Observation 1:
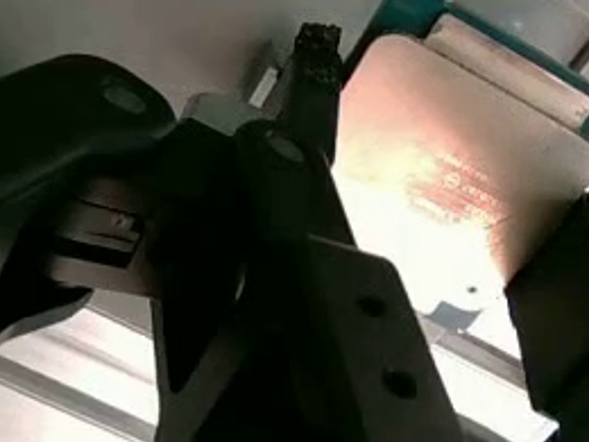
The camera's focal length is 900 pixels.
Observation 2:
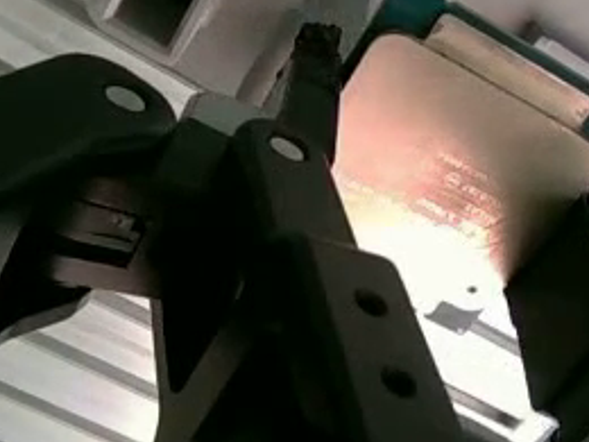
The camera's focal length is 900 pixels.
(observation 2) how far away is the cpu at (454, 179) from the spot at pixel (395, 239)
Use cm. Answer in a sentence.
From the spot at pixel (395, 239) to the cpu at (454, 179) it is 1.4 cm.

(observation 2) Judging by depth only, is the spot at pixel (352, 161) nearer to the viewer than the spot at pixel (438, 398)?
no

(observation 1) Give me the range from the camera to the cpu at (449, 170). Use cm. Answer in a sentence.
The depth of the cpu at (449, 170) is 14.1 cm.

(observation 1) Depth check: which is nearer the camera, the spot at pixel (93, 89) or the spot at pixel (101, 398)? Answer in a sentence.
Looking at the spot at pixel (93, 89) and the spot at pixel (101, 398), the camera sits closer to the spot at pixel (93, 89).

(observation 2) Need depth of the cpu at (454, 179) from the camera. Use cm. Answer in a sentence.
The estimated depth of the cpu at (454, 179) from the camera is 14.5 cm.

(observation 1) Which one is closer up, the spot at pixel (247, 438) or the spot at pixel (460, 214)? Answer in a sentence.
The spot at pixel (247, 438) and the spot at pixel (460, 214) differ in depth, and the closer of them is the spot at pixel (247, 438).

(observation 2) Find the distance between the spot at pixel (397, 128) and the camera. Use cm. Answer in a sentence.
The scene depth at the spot at pixel (397, 128) is 14.1 cm.

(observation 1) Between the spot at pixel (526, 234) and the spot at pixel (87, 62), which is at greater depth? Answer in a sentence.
Ranking the spot at pixel (526, 234) and the spot at pixel (87, 62) by depth, the farther comes out as the spot at pixel (526, 234).

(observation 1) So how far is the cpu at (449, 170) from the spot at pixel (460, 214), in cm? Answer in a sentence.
The direct distance between the cpu at (449, 170) and the spot at pixel (460, 214) works out to 0.8 cm.

